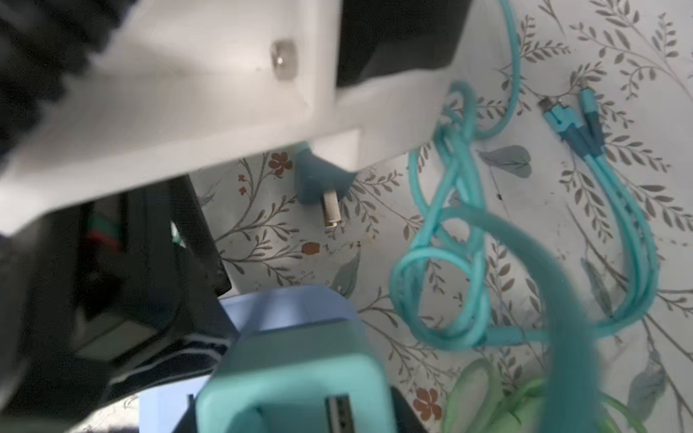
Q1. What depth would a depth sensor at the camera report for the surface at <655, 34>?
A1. Looks like 24.8cm.

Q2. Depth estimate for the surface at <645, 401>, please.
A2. 19.9cm, roughly.

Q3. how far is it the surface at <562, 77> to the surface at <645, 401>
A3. Estimated: 17.3cm.

